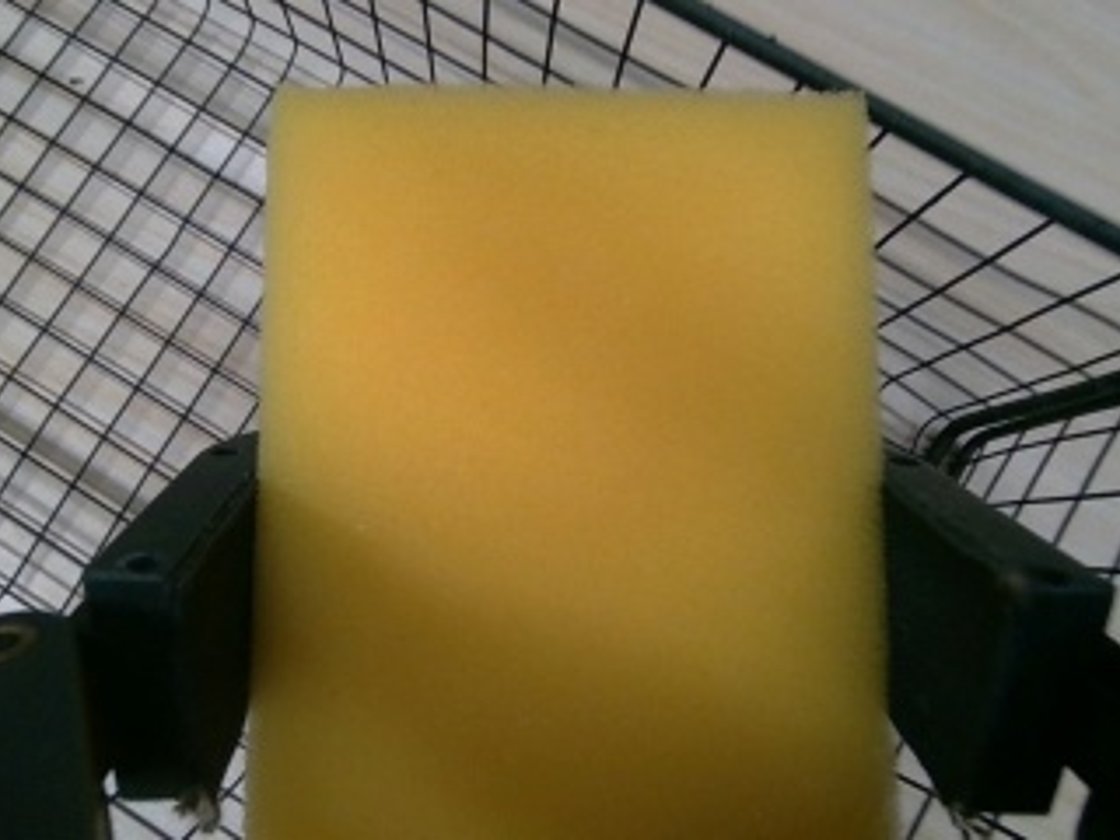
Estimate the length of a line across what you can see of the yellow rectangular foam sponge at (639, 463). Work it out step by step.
True size ≈ 6.6 cm
Edges: (260, 463), (880, 463)
Apparent size = 880 - 260 = 620 px
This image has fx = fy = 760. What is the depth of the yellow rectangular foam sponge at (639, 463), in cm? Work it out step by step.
Distance from the camera = focal length × true size / apparent size = 760 × 6.6 / 620 = 8.1 cm
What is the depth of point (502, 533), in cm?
7.8
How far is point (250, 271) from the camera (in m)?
0.18
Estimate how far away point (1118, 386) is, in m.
0.12
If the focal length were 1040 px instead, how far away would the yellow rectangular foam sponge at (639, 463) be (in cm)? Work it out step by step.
Distance from the camera = focal length × true size / apparent size = 1040 × 6.6 / 620 = 11.1 cm
